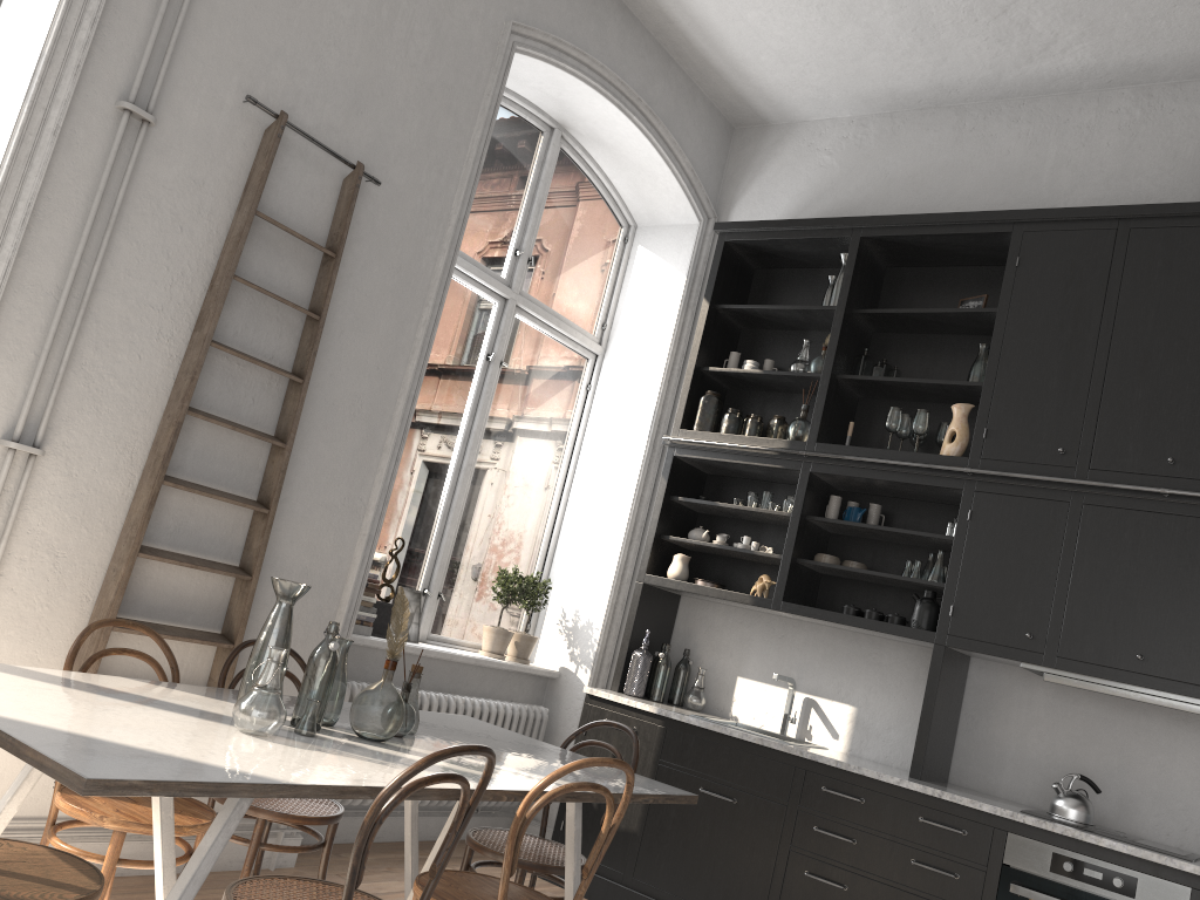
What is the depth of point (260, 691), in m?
2.582
